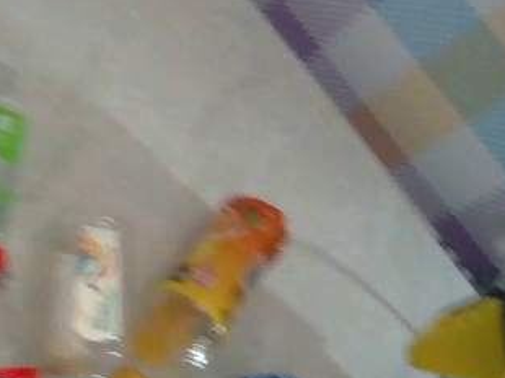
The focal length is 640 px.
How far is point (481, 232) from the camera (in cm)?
78.3
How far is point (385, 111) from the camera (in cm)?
79.6
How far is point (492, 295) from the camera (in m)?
0.38
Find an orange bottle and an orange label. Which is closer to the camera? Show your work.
Orange bottle: at (202, 295), depth ≈ 45.7 cm
Orange label: at (246, 235), depth ≈ 50.4 cm
Depths: 45.7 < 50.4
Closer to the camera: orange bottle
